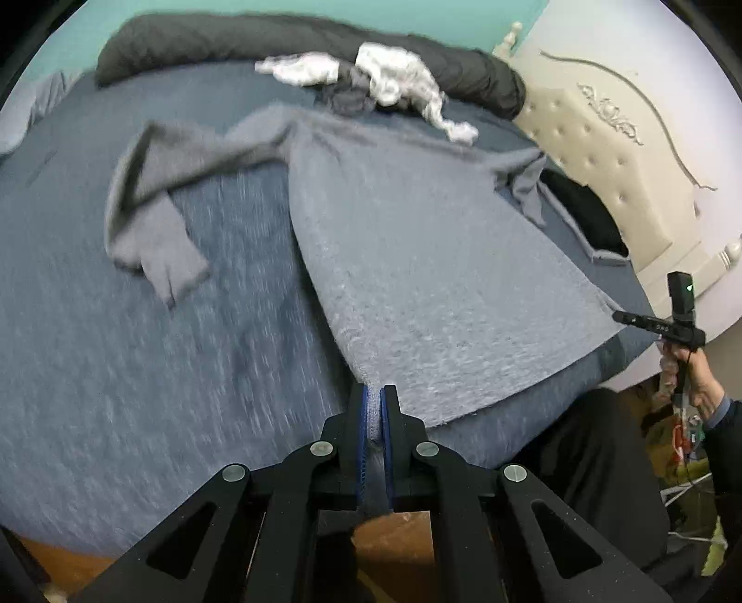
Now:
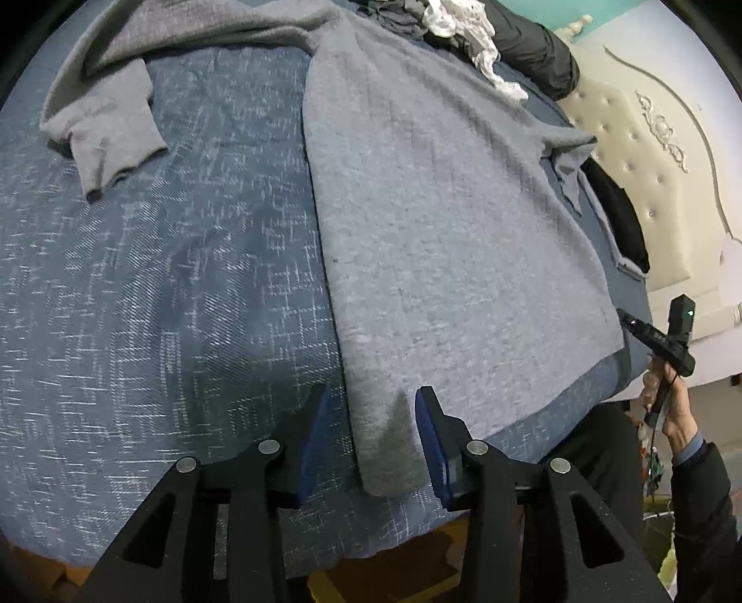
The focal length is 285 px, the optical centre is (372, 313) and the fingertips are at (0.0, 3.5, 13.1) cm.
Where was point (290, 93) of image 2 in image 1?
[280, 210]
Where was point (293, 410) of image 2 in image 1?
[336, 414]
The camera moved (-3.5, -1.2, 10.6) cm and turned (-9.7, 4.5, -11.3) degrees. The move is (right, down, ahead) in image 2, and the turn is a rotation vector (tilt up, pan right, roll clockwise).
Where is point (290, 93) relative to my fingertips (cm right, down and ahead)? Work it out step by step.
Same point in image 1: (280, 210)
Lens distortion: too large to triangulate
Depth ≈ 19.1 cm
Right of the camera ≈ -7.4 cm
Down from the camera ≈ -19.7 cm
From the fingertips = (right, down, depth) - fingertips = (-7.4, -19.7, 19.1) - (0.0, 3.5, 13.1) = (-7.4, -23.2, 6.0) cm
Between the fingers? no
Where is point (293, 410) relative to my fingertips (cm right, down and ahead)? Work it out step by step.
Same point in image 1: (336, 414)
Lens distortion: small
Without the rotation = (336, 414) rotated by (9.7, -4.5, 11.3) degrees = (301, 353)
Shift in y = 353 - 410 = -57 px
Pixels from centre = 353 - 313 = 40 px
Depth = (focal length * move down - pixels from centre * move ahead) / shift = (285 * (-1.2) - 40 * 10.6) / (-57) = (-342 - 424) / (-57) = -766 / (-57) = 13.4 cm
Right of the camera ≈ -4.0 cm
Down from the camera ≈ 4.9 cm
From the fingertips = (right, down, depth) - fingertips = (-4.0, 4.9, 13.4) - (0.0, 3.5, 13.1) = (-4.0, 1.4, 0.3) cm
Between the fingers? maybe
